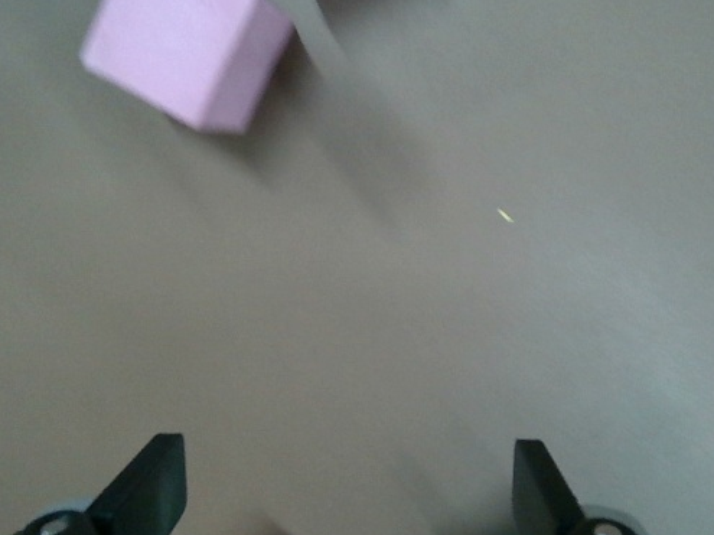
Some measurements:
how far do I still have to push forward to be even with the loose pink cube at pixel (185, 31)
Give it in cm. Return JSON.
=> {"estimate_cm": 8.6}
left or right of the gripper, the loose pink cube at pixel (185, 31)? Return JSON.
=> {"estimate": "left"}
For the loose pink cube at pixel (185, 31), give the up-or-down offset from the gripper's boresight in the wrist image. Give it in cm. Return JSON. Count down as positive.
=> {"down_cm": -15.2}
